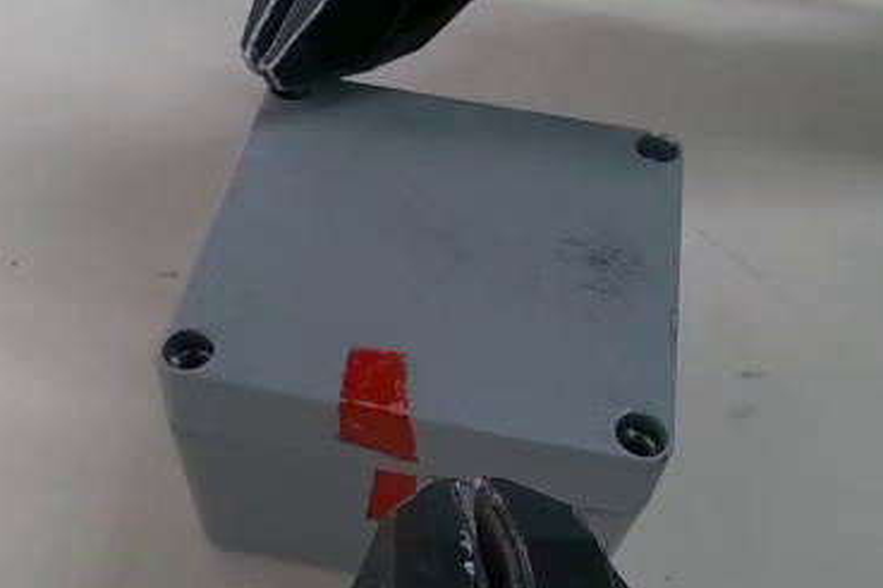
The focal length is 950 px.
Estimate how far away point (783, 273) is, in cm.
22.2
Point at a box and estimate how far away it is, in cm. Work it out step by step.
Position in the image: (429, 295)
Edge pixels: (183, 298), (672, 378)
Apparent size = sqrt((672 - 183)**2 + (378 - 298)**2) = 496 px
Real size ~ 7.1 cm
Depth = focal length * real size / apparent size = 950 * 7.1 / 496 = 13.6 cm
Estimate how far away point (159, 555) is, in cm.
17.4
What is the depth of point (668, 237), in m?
0.150
